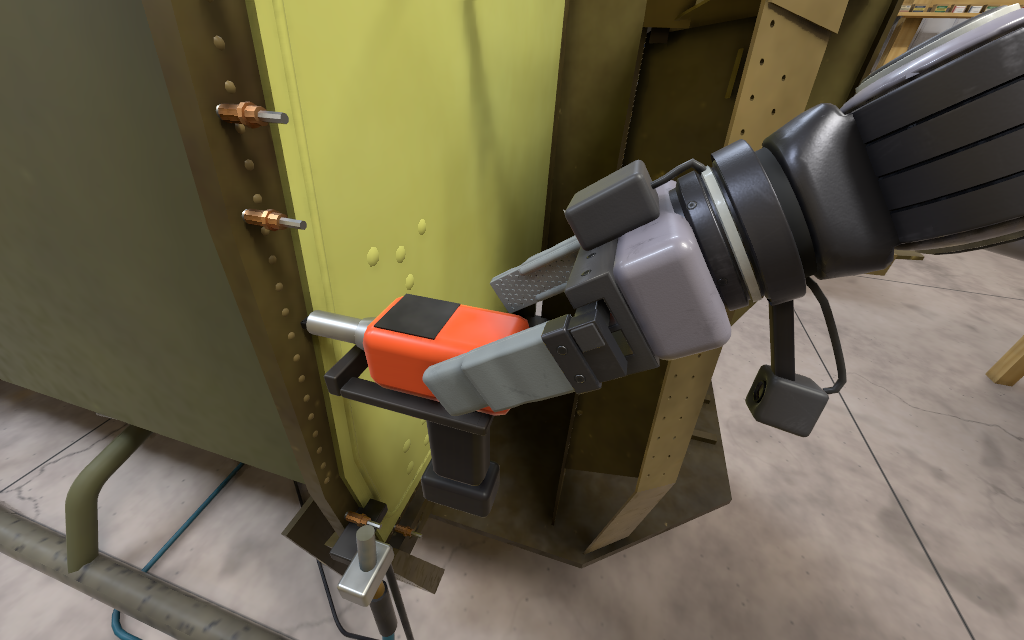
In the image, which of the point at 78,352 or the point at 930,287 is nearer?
the point at 78,352

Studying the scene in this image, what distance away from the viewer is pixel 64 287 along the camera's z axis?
1.959 feet

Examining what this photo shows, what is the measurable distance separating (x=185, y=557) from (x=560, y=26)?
178.0 centimetres

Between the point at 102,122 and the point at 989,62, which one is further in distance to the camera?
the point at 102,122

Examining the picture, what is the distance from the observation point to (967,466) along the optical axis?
58.00 inches

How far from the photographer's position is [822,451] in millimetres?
1509

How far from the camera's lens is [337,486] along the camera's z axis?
42.0 cm

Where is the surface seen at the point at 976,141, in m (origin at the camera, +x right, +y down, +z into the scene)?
(0.135, -0.052, 0.112)

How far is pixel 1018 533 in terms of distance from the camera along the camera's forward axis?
126.7 centimetres

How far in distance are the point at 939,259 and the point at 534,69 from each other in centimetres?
401.1

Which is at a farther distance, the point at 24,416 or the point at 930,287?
the point at 930,287

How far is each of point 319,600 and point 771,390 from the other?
4.306 ft

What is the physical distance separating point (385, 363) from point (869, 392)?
7.697ft

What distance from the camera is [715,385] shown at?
179.4 cm

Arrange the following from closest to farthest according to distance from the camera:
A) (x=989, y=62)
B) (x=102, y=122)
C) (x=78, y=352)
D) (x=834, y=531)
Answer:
(x=989, y=62) < (x=102, y=122) < (x=78, y=352) < (x=834, y=531)

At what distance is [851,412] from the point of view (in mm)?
1682

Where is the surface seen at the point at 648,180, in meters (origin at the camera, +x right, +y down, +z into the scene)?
(0.058, -0.060, 0.165)

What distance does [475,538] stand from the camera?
47.26 inches

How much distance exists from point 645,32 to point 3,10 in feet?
2.213

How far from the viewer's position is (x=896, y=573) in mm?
1156

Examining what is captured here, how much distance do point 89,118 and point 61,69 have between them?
0.150ft

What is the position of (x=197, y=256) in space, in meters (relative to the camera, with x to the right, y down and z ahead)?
(-0.388, -0.078, 0.476)

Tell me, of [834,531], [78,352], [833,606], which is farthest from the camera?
[834,531]
